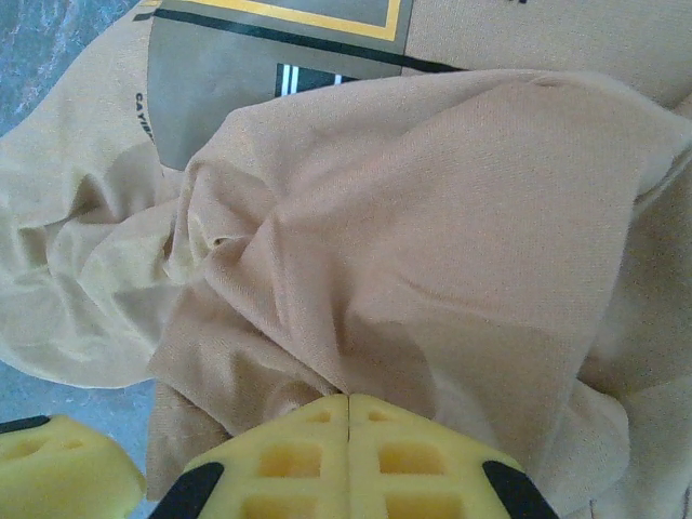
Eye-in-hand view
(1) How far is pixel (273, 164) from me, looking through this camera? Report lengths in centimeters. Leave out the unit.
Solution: 12
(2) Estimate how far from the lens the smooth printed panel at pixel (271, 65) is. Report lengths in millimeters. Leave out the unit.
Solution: 123
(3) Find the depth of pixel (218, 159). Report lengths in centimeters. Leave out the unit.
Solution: 13
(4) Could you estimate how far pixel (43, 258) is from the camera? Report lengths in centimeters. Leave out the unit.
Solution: 23
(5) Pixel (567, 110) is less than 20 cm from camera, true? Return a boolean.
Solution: True
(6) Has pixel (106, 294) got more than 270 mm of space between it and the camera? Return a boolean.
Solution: False
